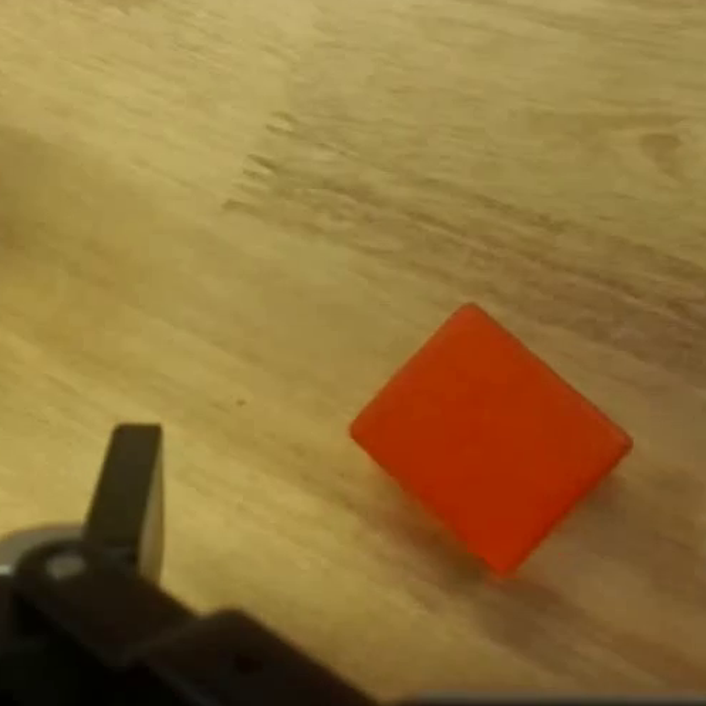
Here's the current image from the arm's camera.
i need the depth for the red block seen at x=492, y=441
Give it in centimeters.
I'd say 15.6 centimeters.

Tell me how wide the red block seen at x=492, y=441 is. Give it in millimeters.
Around 32 millimeters across.

